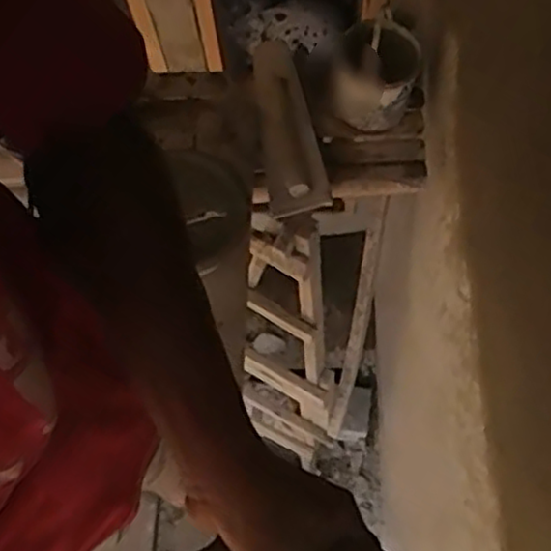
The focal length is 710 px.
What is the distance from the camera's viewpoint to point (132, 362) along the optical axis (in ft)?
1.382

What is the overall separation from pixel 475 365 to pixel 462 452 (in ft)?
0.692

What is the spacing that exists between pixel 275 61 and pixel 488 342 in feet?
2.961

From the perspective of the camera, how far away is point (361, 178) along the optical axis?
171.1 cm

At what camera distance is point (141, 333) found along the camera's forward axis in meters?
0.422

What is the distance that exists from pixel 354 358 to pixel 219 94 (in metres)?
1.029

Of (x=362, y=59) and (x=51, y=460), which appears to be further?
(x=362, y=59)

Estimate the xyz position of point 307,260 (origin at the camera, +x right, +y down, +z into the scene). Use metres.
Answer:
(0.080, -0.037, 1.723)

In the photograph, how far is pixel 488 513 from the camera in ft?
4.386

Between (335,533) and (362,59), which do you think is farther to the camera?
(362,59)

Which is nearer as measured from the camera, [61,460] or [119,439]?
[61,460]

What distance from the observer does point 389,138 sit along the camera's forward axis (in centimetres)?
177.1

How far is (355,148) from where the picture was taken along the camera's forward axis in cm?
177.4

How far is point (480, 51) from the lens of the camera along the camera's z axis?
68.27 inches

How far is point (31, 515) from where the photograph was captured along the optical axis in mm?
482

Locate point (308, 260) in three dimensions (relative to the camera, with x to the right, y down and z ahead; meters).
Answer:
(0.082, -0.037, 1.722)

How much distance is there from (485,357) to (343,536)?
0.983m

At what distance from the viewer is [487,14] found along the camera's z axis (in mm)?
1649

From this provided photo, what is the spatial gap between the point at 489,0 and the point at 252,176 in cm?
70.6

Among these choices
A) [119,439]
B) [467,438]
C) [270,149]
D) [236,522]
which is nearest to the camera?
[236,522]

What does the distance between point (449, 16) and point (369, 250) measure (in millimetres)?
825

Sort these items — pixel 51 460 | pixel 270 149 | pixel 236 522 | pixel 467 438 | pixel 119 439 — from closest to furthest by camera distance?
pixel 236 522
pixel 51 460
pixel 119 439
pixel 467 438
pixel 270 149

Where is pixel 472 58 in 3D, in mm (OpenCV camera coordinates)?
(508, -560, 1763)
